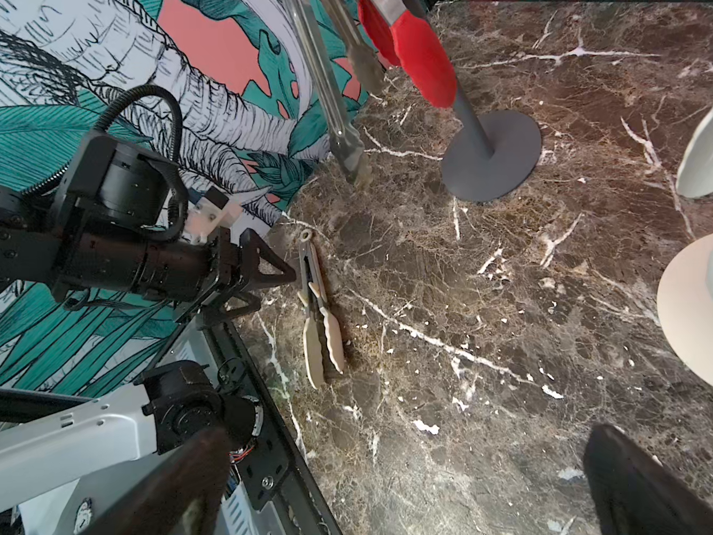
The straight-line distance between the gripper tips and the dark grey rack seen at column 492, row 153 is forty-four centimetres.
